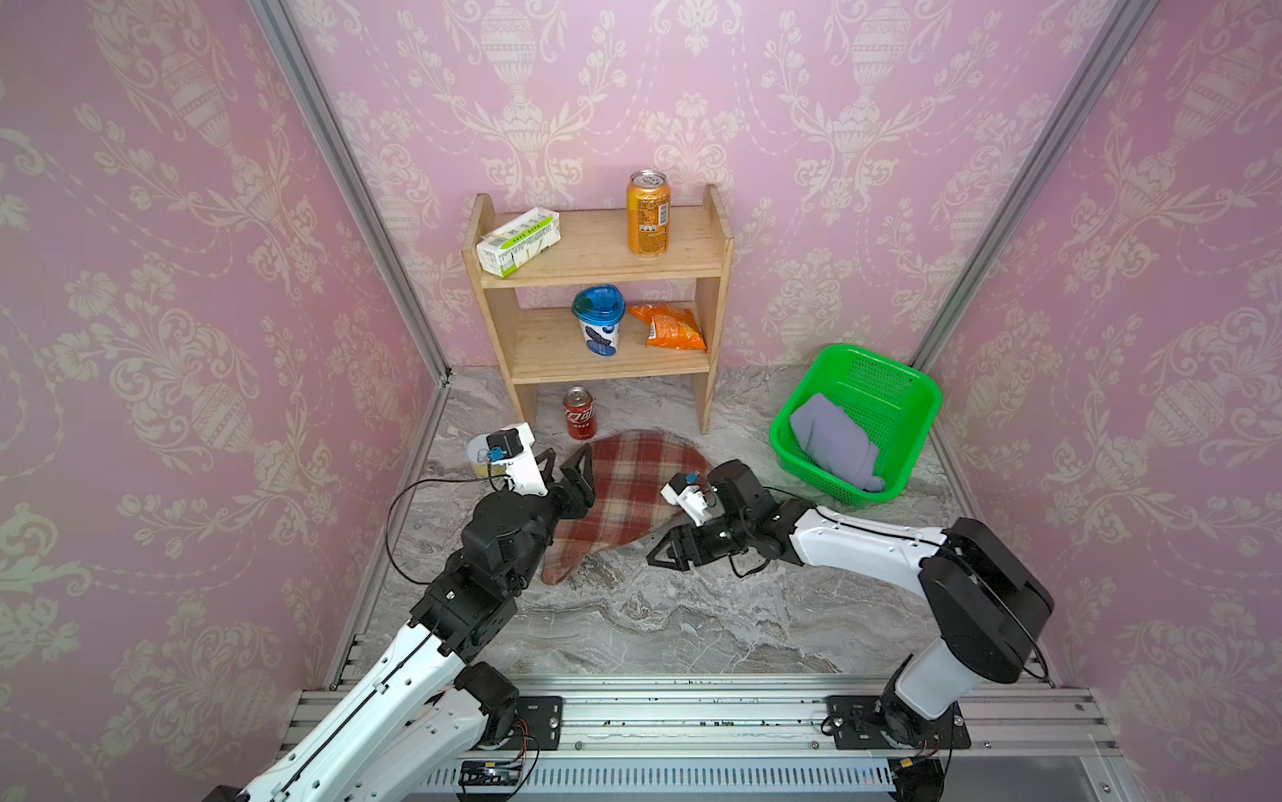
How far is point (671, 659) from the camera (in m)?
0.815
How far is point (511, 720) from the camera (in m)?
0.683
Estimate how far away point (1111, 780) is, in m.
0.711
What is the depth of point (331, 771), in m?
0.420
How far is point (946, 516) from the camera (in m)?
0.976
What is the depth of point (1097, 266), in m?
0.770
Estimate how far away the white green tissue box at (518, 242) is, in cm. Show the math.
Real span ~ 15.3 cm
Edge pixels: (477, 266), (559, 218)
Span in pixels = sqrt((559 - 477)**2 + (266 - 218)**2) = 95 px
Focal length ~ 500 px
Depth = focal length * real span / span in pixels = 500 * 15.3 / 95 = 80.5 cm
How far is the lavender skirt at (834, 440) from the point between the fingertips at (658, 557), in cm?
43.6
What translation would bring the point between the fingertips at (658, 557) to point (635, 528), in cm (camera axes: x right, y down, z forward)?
-4.0, -2.5, 9.7
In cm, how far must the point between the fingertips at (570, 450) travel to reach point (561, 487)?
11.6
